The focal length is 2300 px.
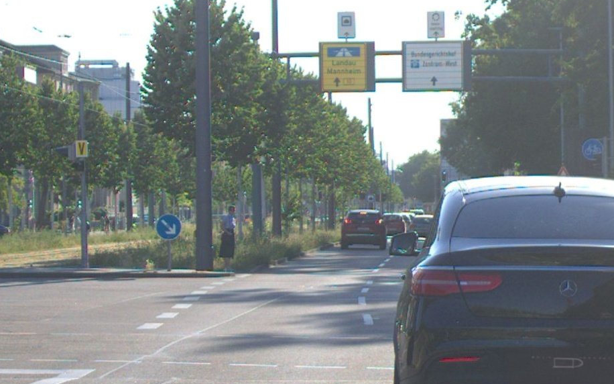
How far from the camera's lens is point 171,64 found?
204 ft

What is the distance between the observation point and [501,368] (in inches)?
498

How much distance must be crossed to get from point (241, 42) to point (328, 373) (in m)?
39.9

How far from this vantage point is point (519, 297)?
12.9 m

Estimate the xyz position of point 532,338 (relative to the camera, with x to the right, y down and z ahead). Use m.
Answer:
(1.26, 0.82, 12.85)

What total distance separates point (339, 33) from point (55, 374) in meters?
56.2

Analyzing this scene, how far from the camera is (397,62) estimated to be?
7714 centimetres

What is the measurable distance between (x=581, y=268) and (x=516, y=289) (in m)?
0.38

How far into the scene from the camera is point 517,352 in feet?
42.0

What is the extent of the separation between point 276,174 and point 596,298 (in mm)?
65142

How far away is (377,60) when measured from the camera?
77.2 m

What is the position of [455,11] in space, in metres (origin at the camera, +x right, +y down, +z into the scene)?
(4.99, -6.01, 77.27)

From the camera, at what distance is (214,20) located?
62339 mm

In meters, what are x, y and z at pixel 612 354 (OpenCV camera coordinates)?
(1.71, 0.90, 12.78)

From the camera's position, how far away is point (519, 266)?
1288 cm

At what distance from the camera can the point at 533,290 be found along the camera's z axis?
12957 mm
